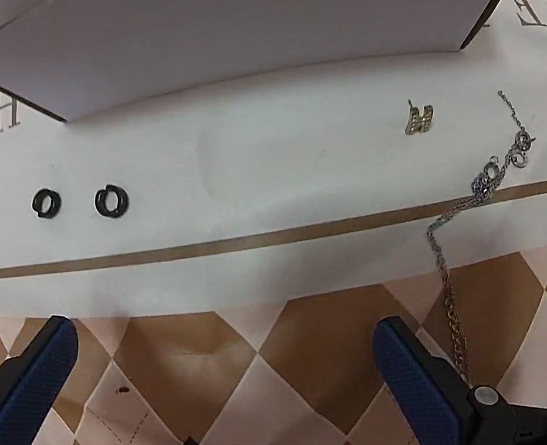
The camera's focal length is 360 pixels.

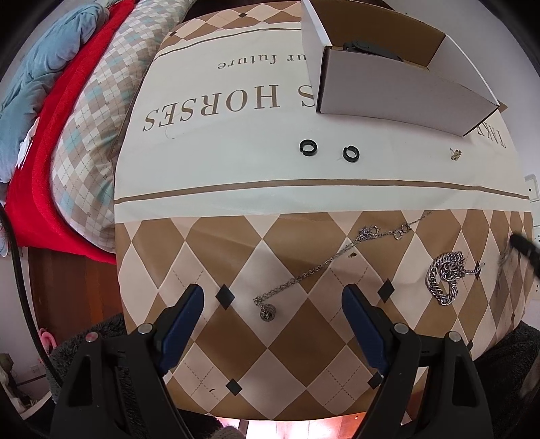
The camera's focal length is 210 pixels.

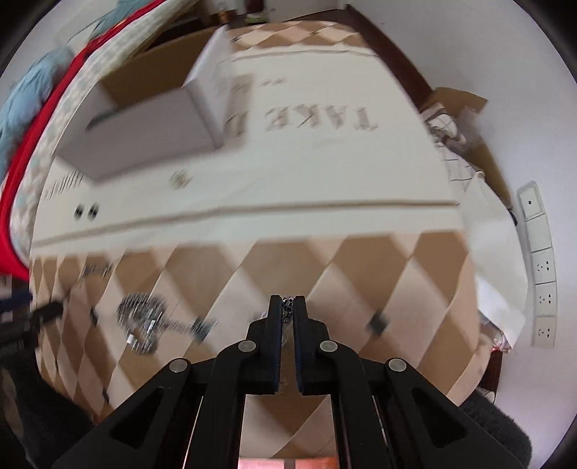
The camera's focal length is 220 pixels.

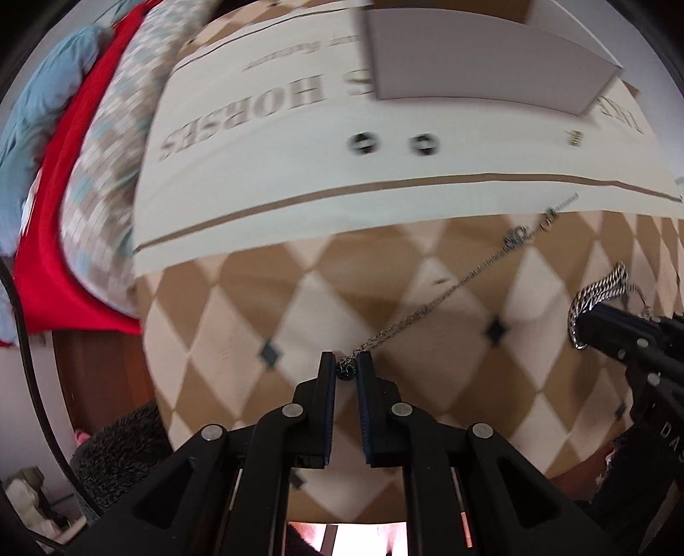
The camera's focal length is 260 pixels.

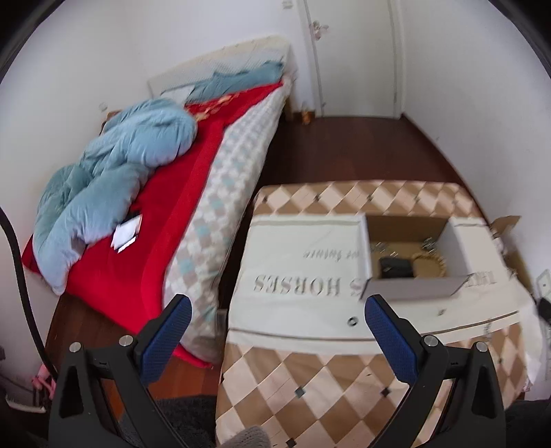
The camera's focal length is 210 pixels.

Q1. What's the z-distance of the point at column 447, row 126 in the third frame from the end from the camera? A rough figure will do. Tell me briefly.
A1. Depth: 0.40 m.

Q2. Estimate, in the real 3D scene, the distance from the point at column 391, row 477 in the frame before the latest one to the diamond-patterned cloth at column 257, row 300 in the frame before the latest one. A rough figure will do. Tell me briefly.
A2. I'd say 0.13 m.

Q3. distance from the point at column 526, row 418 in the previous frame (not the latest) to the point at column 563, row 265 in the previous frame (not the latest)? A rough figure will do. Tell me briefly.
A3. I'd say 0.09 m.

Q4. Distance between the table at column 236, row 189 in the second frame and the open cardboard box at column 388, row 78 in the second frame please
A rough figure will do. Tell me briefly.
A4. About 0.14 m apart.

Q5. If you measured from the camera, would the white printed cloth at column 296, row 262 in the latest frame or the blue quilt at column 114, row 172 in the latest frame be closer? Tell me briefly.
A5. The white printed cloth, it seems.

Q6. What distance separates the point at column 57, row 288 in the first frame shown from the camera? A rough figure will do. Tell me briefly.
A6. It's roughly 0.13 m from the lens.

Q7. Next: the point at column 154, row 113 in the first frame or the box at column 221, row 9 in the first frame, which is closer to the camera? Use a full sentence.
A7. The box at column 221, row 9 in the first frame is the nearer one.

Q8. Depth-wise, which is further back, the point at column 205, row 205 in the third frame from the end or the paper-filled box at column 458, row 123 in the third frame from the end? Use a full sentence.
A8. The paper-filled box at column 458, row 123 in the third frame from the end is the farther one.

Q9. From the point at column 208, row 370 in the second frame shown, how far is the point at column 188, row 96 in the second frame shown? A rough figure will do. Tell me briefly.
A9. About 0.26 m.

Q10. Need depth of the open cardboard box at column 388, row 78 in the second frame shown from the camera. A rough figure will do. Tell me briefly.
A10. I'd estimate 0.10 m.

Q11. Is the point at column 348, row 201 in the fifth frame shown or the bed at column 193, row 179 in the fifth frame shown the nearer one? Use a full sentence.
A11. The point at column 348, row 201 in the fifth frame shown is closer.

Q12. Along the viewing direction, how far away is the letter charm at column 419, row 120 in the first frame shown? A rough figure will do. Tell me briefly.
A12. Looks like 0.12 m.

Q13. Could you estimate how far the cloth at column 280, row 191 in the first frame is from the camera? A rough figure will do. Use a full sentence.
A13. The cloth at column 280, row 191 in the first frame sits about 0.13 m away.

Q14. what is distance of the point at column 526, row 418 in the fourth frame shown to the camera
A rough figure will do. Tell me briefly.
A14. About 0.11 m from the camera.

